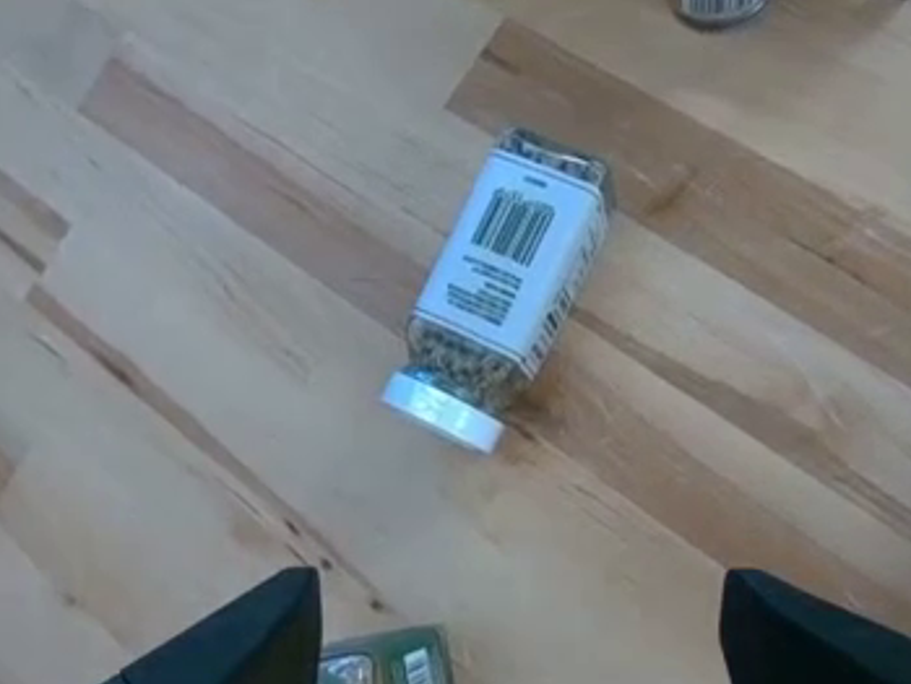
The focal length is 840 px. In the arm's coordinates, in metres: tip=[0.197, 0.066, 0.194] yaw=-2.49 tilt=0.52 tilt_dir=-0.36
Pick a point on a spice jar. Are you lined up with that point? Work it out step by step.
Spice jar: at (498, 295)
Where the gripper would land: (641, 548)
Error right in the picture ≈ -0.043 m
Error up in the picture ≈ 0.087 m
Picture right, in the arm's axes = (cos(yaw), sin(yaw)) = (cos(-2.49), sin(-2.49)) = (-0.795, -0.606)
Picture up, in the arm's axes = (-sin(yaw), cos(yaw)) = (0.606, -0.795)
Move = error right * picture right + error up * picture up = -0.043 * (-0.795, -0.606) + 0.087 * (0.606, -0.795) = (0.087, -0.043) m
Target = tip + move = (0.197, 0.066) + (0.087, -0.043) = (0.284, 0.023) m
Distance to move = sqrt(0.087^2 + (-0.043)^2) = 0.097 m
Lined up (within 0.02 m)? 0.097 >= 0.02, so no
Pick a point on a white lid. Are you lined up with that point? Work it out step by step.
White lid: at (451, 417)
Where the gripper would land: (641, 548)
Error right in the picture ≈ -0.060 m
Error up in the picture ≈ 0.045 m
Picture right, in the arm's axes = (cos(yaw), sin(yaw)) = (cos(-2.49), sin(-2.49)) = (-0.795, -0.606)
Picture up, in the arm's axes = (-sin(yaw), cos(yaw)) = (0.606, -0.795)
Move = error right * picture right + error up * picture up = -0.060 * (-0.795, -0.606) + 0.045 * (0.606, -0.795) = (0.075, 0.001) m
Target = tip + move = (0.197, 0.066) + (0.075, 0.001) = (0.272, 0.067) m
Distance to move = sqrt(0.075^2 + 0.001^2) = 0.075 m
Lined up (within 0.02 m)? 0.075 >= 0.02, so no
